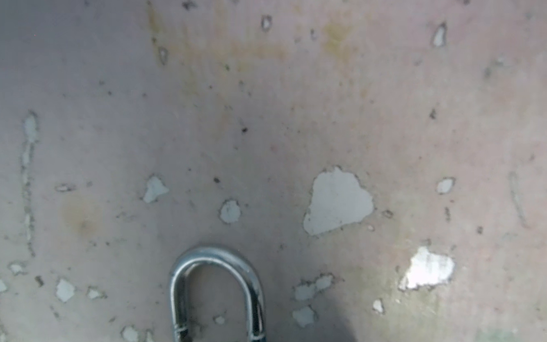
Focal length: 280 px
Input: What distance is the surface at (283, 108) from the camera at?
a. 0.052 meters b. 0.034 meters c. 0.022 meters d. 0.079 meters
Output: d
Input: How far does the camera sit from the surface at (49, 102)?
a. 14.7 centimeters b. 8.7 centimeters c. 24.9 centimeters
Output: b
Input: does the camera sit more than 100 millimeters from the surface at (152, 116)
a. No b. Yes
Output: a
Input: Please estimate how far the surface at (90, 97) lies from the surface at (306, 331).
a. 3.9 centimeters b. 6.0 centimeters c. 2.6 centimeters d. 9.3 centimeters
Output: d
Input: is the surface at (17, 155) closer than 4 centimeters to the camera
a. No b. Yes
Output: a
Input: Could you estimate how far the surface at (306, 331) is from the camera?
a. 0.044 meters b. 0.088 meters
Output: b
